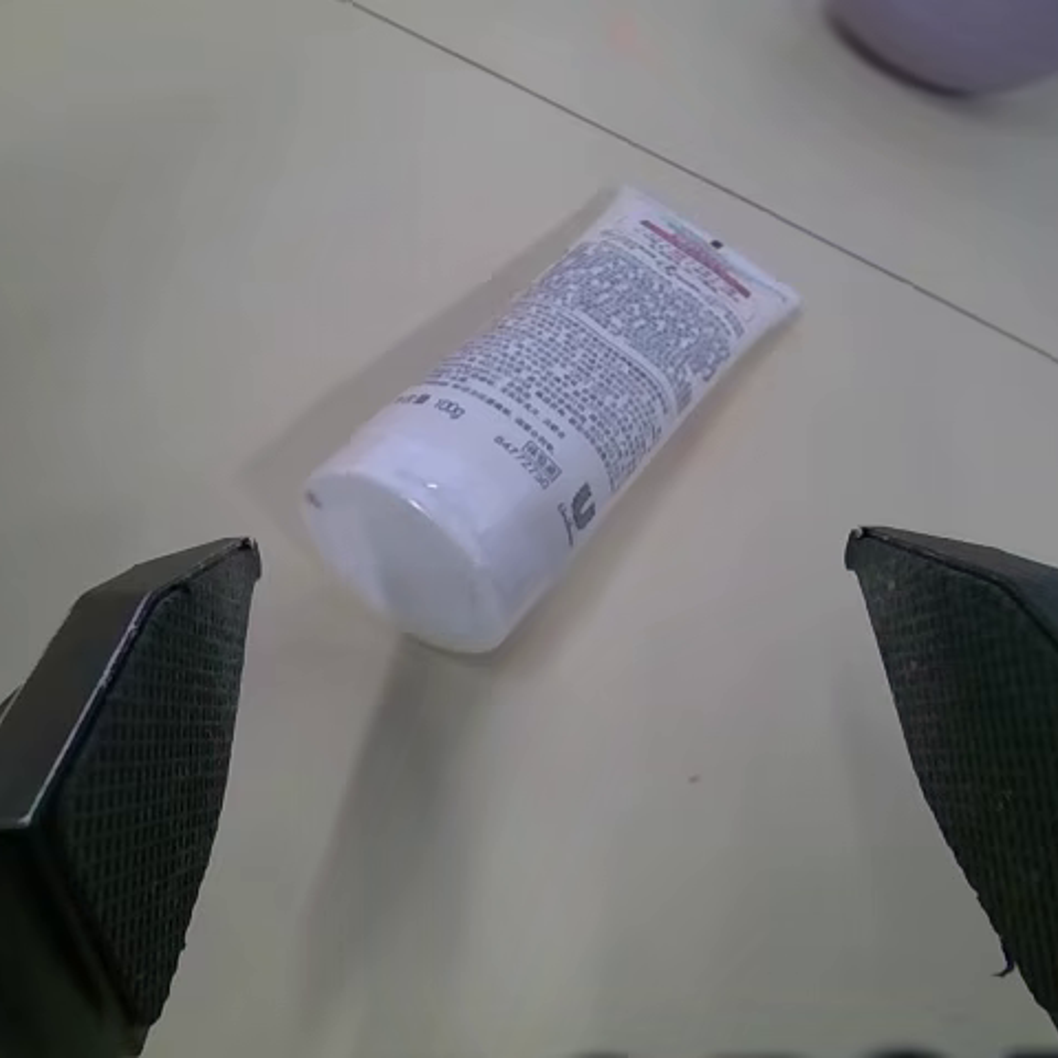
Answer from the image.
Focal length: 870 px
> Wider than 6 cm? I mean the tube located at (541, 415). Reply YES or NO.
NO
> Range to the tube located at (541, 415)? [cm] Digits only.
14.7
